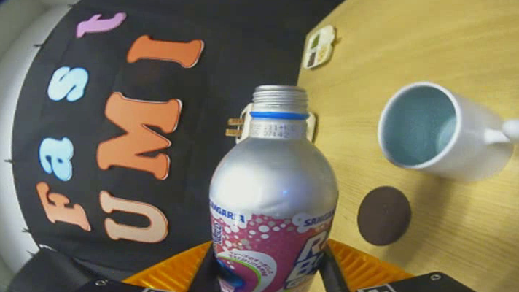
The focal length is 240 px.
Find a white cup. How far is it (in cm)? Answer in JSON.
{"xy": [442, 133], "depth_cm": 16.5}
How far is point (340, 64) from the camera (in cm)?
41.1
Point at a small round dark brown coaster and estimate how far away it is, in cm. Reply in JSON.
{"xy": [385, 216], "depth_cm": 26.9}
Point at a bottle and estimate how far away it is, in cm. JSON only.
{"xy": [272, 209], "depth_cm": 9.4}
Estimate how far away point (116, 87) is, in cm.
68.3
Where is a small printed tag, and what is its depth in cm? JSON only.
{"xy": [319, 46], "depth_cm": 47.6}
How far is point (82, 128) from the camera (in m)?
0.701
